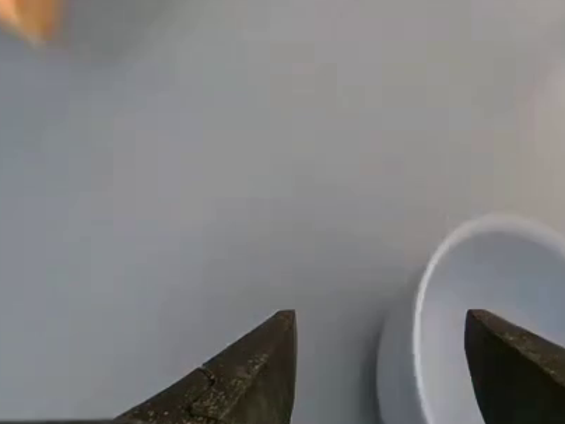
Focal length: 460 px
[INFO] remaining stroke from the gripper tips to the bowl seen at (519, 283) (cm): 14.5
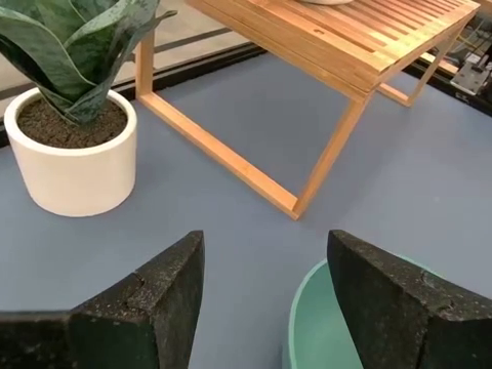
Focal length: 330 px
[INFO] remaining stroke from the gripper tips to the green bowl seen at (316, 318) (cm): 9.8
